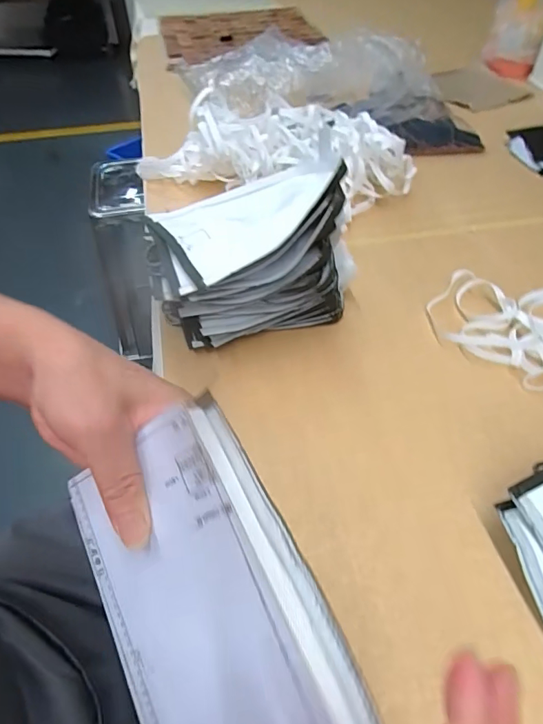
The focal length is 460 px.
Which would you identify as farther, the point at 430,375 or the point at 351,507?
the point at 430,375

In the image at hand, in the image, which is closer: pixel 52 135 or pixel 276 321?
pixel 276 321

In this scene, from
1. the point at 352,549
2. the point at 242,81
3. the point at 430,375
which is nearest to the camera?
the point at 352,549

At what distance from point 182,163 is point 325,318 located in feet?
1.203

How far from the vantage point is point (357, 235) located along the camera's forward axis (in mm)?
644

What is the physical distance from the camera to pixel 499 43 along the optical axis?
0.958m

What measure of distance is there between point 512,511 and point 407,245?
1.289 ft

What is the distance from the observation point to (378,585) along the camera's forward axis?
344 millimetres

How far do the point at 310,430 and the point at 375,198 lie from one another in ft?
1.358

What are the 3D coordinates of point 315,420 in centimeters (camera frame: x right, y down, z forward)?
(4.3, 5.6, 44.1)

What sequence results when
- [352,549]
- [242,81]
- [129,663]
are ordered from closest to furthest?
[129,663]
[352,549]
[242,81]

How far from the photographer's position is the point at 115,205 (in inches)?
42.63

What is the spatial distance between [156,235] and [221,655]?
13.92 inches

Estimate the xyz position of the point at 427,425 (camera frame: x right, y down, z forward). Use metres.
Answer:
(0.148, 0.061, 0.437)

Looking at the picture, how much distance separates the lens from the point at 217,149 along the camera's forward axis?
648mm

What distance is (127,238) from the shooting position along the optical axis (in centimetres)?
109.1

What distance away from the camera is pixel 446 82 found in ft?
3.364

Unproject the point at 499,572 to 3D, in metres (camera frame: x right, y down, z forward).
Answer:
(0.172, 0.159, 0.348)

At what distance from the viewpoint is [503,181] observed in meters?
0.727

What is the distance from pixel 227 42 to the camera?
1187 millimetres

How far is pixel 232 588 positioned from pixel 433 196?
2.159 feet

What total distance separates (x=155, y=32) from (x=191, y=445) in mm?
1514

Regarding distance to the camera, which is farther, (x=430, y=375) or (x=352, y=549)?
(x=430, y=375)
